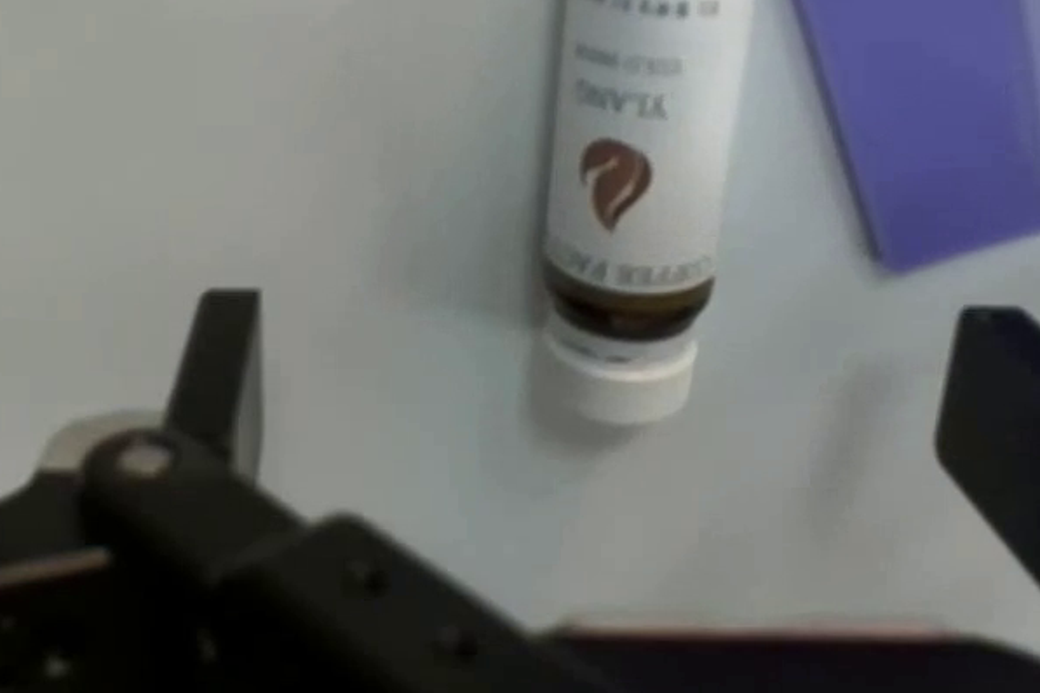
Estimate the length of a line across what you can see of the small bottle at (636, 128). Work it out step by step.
True size ≈ 2.3 cm
Edge pixels: (556, 120), (733, 139)
Apparent size = √((733 − 556)² + (139 − 120)²) = 178 px
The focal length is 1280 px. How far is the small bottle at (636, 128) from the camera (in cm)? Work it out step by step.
Depth = focal length × true size / apparent size = 1280 × 2.3 / 178 = 16.5 cm
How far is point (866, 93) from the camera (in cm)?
17.9
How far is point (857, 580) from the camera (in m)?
0.216
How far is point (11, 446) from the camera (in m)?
0.229
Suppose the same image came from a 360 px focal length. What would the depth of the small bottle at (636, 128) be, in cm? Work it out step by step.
Depth = focal length × true size / apparent size = 360 × 2.3 / 178 = 4.7 cm
